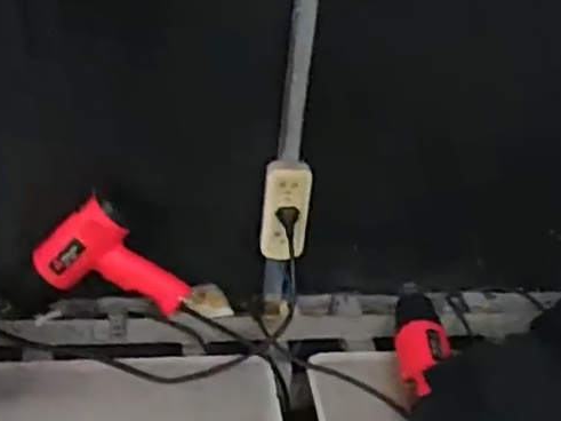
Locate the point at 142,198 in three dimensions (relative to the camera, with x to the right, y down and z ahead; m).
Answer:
(-0.198, -0.017, 1.138)

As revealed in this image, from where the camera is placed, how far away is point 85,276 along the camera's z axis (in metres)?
1.075

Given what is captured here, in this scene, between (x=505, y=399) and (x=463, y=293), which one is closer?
(x=505, y=399)

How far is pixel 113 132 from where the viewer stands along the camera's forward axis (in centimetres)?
107.2

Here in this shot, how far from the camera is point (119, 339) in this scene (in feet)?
3.529

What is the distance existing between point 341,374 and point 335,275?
211 mm

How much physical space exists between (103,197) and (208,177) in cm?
17.3

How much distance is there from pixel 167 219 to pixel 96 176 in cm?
11.7

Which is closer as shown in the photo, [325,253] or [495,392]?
[495,392]

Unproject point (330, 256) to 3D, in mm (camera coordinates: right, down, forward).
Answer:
(77, 71, 1222)

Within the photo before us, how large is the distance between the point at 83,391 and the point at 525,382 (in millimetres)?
537

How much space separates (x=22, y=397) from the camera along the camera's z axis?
946mm

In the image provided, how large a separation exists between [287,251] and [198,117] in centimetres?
22.5

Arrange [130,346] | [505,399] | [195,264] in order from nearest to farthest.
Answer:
[505,399] → [130,346] → [195,264]

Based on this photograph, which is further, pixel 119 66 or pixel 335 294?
pixel 335 294

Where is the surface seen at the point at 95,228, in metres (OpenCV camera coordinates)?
(-0.239, 0.023, 1.031)

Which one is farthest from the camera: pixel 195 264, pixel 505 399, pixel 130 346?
pixel 195 264

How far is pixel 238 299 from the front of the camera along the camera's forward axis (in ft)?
3.910

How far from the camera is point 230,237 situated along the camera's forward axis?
3.730 feet

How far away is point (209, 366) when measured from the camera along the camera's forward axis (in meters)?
1.046

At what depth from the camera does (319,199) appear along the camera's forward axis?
1135 mm

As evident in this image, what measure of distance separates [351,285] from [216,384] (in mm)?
327

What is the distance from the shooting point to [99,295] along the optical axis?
3.644 feet
